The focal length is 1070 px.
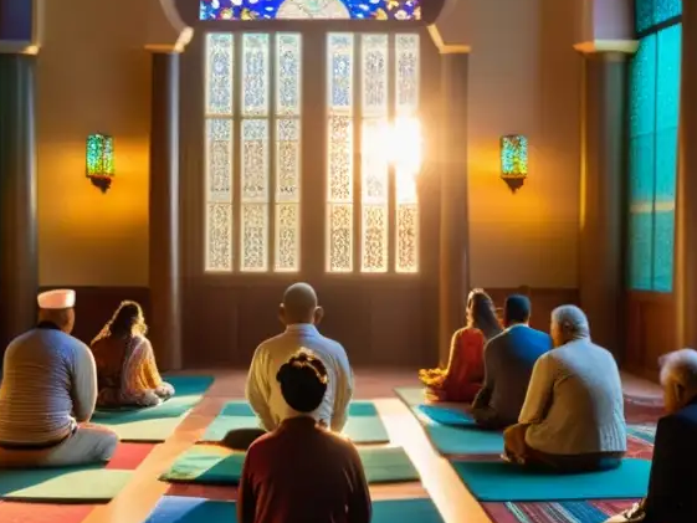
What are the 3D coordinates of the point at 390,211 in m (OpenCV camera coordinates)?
(0.38, -0.45, 9.75)

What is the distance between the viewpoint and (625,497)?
15.8 ft

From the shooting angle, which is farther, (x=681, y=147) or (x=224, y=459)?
(x=681, y=147)

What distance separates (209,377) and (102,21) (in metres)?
3.26

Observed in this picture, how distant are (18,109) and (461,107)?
12.6 feet

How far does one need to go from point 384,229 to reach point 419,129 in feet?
3.14

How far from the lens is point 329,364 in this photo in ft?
17.5

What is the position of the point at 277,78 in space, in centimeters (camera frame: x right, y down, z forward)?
(-64, -166, 970)

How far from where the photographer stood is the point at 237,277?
31.9ft

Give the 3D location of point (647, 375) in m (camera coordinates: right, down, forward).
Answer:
(2.41, 0.92, 8.70)

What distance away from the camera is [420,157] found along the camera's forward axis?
31.7 feet

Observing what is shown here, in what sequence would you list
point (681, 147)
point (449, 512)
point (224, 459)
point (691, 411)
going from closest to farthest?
1. point (691, 411)
2. point (449, 512)
3. point (224, 459)
4. point (681, 147)

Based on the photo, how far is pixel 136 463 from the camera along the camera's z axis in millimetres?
5550

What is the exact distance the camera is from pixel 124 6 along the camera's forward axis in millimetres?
9328

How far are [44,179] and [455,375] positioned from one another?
14.0ft

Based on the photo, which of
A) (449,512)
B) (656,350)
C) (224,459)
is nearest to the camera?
(449,512)

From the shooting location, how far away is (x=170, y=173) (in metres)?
9.25

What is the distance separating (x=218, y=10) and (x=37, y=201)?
237 cm

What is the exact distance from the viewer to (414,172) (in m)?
9.69

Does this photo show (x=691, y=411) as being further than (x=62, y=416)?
No

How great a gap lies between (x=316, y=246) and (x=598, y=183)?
2.56 m

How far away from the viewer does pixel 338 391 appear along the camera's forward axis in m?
5.38

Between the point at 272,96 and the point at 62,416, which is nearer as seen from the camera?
the point at 62,416
